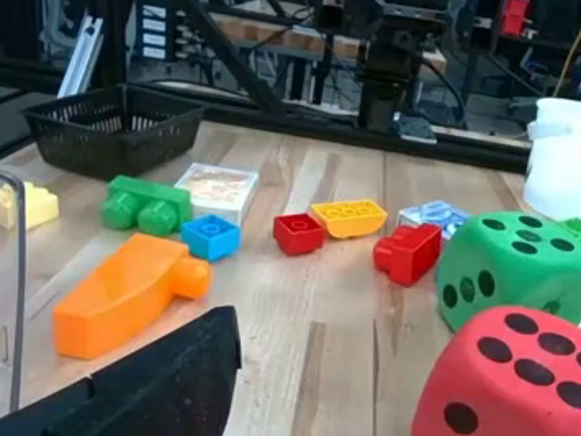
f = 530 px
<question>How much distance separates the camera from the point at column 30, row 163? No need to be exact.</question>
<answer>That's 0.56 m.</answer>
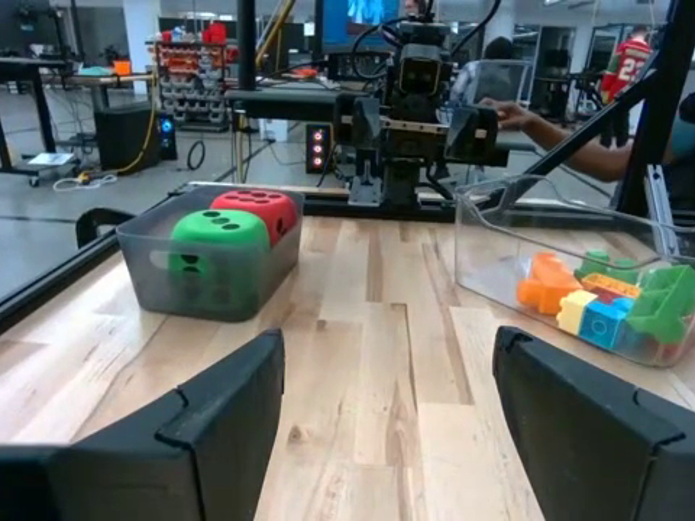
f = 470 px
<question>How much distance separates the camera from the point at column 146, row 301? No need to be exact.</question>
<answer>That's 0.45 m.</answer>
